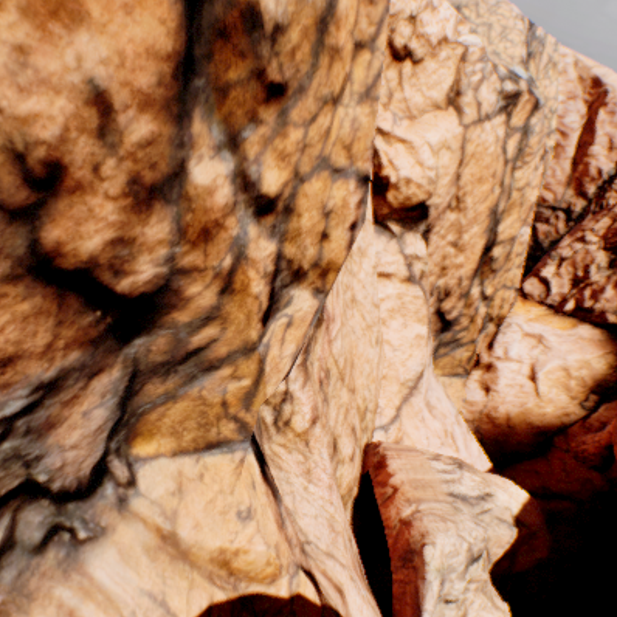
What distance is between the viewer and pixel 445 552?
1450cm

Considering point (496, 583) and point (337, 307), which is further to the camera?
point (496, 583)

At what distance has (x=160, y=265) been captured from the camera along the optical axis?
21.6 ft

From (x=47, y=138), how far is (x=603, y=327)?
37.0 metres

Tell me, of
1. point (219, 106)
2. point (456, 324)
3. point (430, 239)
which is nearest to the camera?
point (219, 106)

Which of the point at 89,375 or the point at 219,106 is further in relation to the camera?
the point at 89,375

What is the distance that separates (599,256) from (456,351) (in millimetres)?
11597

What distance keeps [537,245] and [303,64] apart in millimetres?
43484

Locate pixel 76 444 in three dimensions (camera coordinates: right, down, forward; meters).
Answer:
(-3.67, 2.15, 7.26)

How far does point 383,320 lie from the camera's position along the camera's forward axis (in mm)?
23357

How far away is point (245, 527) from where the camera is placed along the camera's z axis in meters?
9.27

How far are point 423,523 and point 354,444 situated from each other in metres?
3.64

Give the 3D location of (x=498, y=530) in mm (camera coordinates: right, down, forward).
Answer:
(6424, 7756, 17702)

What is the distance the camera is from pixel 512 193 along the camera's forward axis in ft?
97.4

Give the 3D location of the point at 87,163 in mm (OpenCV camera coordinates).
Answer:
(-2287, -1481, 4954)

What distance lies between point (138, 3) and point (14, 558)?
7517mm

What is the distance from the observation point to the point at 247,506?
935 centimetres

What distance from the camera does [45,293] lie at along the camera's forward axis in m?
5.36

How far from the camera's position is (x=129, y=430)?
826cm

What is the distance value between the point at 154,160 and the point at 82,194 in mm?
949

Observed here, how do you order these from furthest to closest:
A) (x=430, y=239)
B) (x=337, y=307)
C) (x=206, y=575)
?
(x=430, y=239) > (x=337, y=307) > (x=206, y=575)

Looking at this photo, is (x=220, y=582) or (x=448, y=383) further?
(x=448, y=383)

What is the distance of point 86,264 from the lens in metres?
5.66
